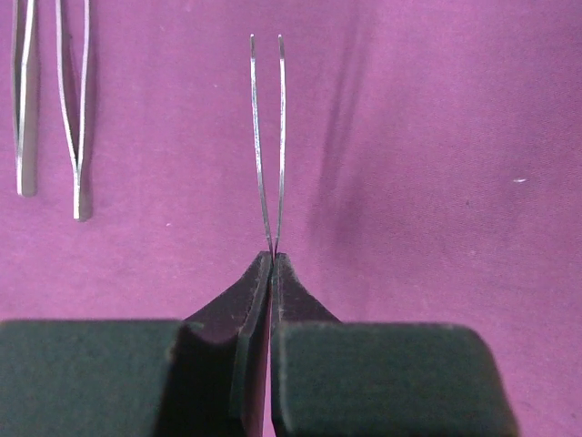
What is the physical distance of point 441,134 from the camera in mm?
160

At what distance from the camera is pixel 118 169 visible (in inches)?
8.15

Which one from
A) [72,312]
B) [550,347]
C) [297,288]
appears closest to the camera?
[297,288]

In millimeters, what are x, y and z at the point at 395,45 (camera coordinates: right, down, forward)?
(48, -77, 158)

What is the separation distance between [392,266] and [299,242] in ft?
0.158

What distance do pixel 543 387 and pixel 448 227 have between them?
0.293 ft

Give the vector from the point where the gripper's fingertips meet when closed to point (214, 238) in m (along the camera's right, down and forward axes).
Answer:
(-0.035, -0.007, 0.050)

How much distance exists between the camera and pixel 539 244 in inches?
6.18

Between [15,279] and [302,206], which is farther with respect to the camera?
[15,279]

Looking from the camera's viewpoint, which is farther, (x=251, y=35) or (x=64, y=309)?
(x=64, y=309)

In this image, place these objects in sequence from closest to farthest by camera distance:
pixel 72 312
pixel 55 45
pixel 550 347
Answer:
1. pixel 550 347
2. pixel 55 45
3. pixel 72 312

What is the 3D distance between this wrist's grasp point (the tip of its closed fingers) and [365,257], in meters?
0.054

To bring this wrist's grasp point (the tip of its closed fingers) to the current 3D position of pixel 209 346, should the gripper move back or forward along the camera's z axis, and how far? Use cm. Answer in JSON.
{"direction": "back", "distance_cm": 10.8}

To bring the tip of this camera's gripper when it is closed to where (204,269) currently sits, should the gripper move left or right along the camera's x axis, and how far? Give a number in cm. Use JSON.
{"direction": "left", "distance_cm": 4.2}

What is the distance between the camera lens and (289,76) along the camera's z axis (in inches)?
6.81

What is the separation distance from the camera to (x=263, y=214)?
18.7 centimetres

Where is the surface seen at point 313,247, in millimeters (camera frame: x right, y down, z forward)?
(13, 16, 185)

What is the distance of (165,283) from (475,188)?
17.6cm

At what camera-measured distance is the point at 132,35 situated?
0.624ft

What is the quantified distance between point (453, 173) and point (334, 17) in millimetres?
91

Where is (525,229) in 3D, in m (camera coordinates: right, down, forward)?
(0.106, 0.006, 0.157)

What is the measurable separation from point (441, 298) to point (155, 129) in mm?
175

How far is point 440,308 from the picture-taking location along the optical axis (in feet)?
0.568

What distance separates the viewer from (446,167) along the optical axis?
16.2 cm

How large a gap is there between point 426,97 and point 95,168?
187 millimetres

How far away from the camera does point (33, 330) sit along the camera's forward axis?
0.108ft

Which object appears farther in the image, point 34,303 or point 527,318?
point 34,303
